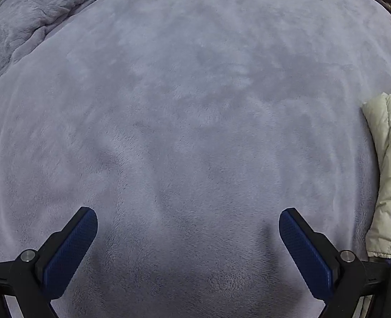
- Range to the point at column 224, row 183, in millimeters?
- Roughly 161 mm.
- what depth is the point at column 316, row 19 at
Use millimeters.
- Roughly 260 mm.
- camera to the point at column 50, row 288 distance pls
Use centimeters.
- Roughly 5.6 cm.
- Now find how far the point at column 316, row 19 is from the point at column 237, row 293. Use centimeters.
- Roughly 37.6 cm.
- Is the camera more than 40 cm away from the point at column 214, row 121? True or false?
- False.
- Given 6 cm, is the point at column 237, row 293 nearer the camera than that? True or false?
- False.
